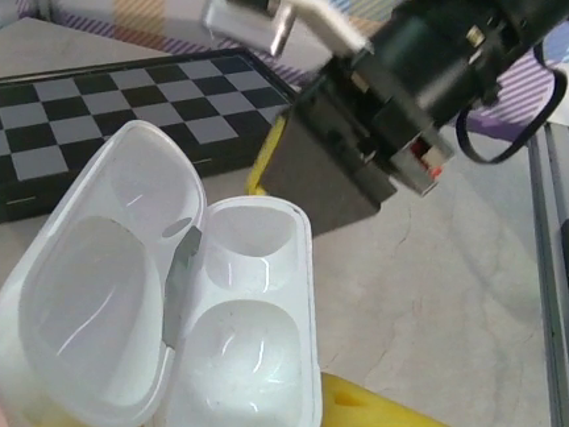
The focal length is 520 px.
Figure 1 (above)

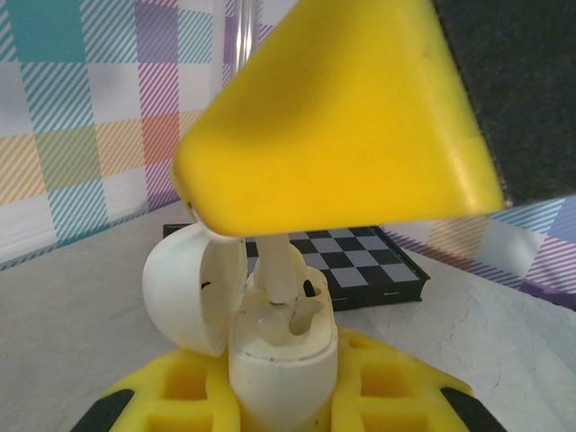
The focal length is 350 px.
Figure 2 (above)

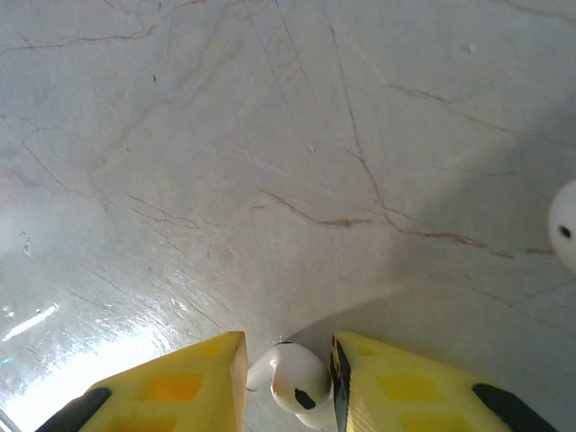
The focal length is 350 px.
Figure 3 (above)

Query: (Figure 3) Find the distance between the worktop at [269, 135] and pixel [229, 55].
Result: 0.022 metres
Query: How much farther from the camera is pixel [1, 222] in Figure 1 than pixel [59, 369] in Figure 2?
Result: 0.062 metres
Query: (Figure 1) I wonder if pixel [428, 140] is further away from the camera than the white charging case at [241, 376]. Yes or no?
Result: Yes
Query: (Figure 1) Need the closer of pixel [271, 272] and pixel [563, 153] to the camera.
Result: Pixel [271, 272]
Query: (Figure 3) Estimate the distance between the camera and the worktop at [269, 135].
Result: 0.086 metres
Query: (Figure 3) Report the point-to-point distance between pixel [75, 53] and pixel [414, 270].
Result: 0.121 metres
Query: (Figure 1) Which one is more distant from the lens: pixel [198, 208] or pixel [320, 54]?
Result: Pixel [320, 54]
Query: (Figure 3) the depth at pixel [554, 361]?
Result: 0.068 metres
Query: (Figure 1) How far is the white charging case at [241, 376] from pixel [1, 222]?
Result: 0.411 metres
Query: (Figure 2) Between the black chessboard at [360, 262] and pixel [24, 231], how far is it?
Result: 0.482 metres
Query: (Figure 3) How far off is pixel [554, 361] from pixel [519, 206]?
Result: 0.032 metres
